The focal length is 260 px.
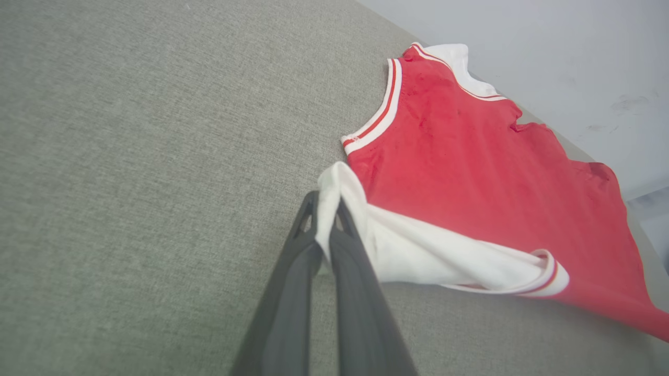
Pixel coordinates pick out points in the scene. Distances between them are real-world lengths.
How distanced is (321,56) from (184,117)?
14.1cm

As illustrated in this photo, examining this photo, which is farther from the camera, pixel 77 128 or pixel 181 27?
pixel 181 27

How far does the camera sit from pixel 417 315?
16.8cm

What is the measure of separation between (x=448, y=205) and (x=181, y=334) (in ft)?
0.64

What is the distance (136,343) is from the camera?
10.7 centimetres

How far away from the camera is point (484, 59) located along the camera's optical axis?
23.58 inches

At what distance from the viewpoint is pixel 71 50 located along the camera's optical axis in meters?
0.15

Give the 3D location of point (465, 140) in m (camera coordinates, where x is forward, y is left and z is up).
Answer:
(0.261, -0.136, 0.039)

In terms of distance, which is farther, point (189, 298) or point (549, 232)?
point (549, 232)

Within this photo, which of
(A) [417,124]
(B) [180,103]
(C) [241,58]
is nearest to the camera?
(B) [180,103]

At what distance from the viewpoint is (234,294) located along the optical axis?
0.13m

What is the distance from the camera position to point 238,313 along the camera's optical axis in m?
0.13

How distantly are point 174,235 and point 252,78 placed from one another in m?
0.12

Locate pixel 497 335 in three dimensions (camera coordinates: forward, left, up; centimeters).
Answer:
(18.9, -12.5, -12.0)

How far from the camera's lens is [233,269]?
133 mm

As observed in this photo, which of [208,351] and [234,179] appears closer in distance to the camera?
[208,351]

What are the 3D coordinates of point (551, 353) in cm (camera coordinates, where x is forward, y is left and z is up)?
(20.5, -18.6, -15.1)

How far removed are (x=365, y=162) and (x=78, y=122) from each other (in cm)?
17.3

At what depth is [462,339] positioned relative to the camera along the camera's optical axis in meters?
0.17

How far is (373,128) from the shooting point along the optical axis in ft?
0.70

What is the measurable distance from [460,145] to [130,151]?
26.2 centimetres

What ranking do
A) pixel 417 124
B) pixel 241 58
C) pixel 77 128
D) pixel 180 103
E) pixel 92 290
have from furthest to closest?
1. pixel 417 124
2. pixel 241 58
3. pixel 180 103
4. pixel 77 128
5. pixel 92 290

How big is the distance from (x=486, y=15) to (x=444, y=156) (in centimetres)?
49.5
